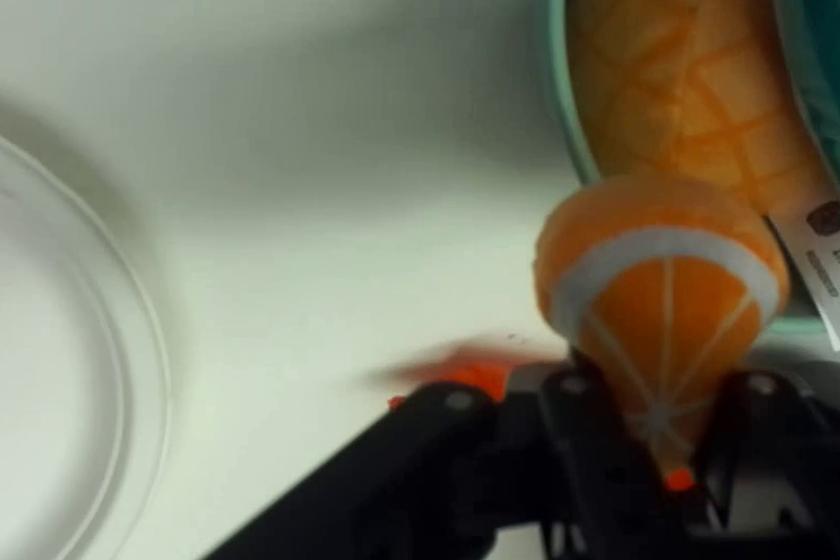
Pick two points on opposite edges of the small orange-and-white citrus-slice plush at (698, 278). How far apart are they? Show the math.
True span ≈ 4.0 cm
Edge pixels: (591, 361), (766, 227)
Span in the image = √((766 - 591)² + (361 - 227)²) = 220 px
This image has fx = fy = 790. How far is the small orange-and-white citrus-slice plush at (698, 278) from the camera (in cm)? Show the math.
Depth = focal length × true span / span in the image = 790 × 4.0 / 220 = 14.4 cm
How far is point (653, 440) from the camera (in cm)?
13.7
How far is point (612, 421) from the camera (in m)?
0.116
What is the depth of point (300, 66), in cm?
23.7
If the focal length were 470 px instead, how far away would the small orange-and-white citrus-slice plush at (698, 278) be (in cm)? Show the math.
Depth = focal length × true span / span in the image = 470 × 4.0 / 220 = 8.5 cm
